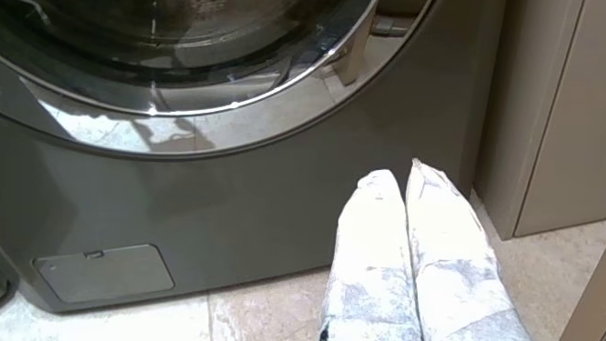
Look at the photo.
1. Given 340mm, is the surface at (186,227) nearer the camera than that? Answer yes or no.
No.
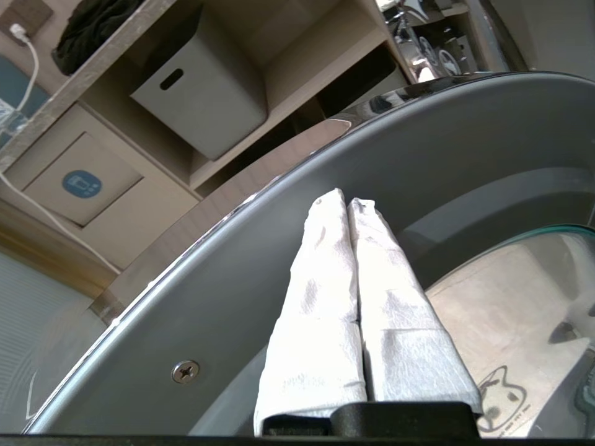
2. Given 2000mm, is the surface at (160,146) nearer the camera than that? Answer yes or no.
Yes.
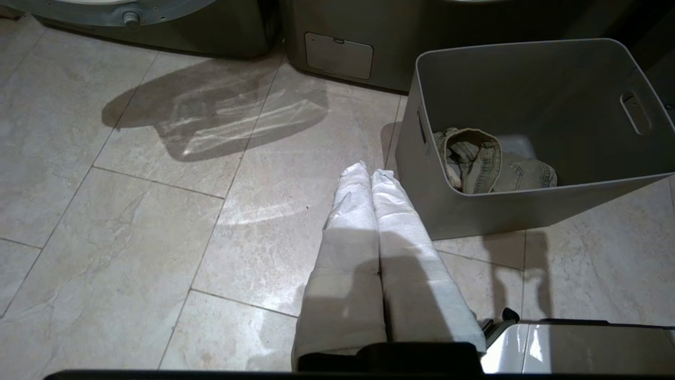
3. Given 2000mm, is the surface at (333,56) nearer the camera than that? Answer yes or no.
Yes.
